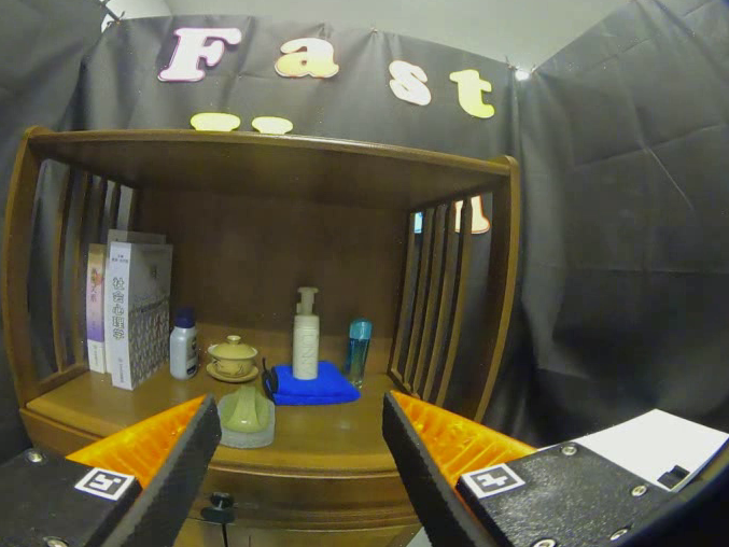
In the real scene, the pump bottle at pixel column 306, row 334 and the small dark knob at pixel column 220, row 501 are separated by 33.4 centimetres, point to point.
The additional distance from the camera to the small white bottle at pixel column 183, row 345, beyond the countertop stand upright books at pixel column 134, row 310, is 7.0 centimetres.
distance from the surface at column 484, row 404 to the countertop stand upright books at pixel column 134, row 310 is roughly 46.5 centimetres
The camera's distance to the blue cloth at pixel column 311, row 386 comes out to 52.2 centimetres.
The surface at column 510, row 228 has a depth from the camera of 32.9 centimetres.
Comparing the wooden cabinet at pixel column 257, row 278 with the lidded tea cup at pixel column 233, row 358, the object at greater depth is the wooden cabinet.
